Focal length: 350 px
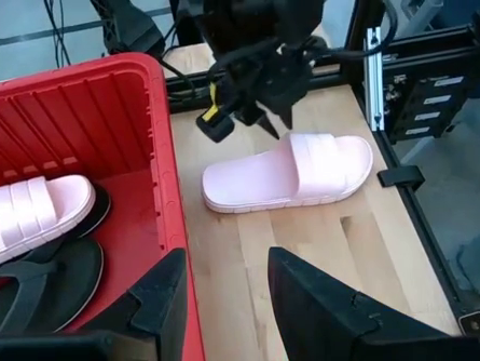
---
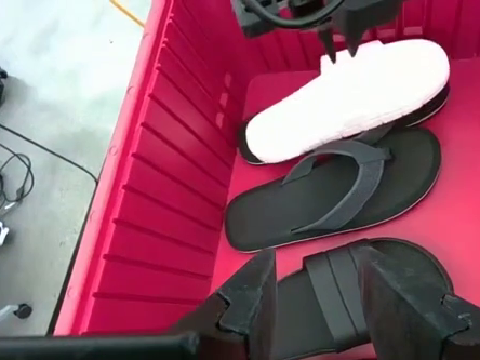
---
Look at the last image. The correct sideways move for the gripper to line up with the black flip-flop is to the right.
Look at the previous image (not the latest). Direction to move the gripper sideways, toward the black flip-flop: left.
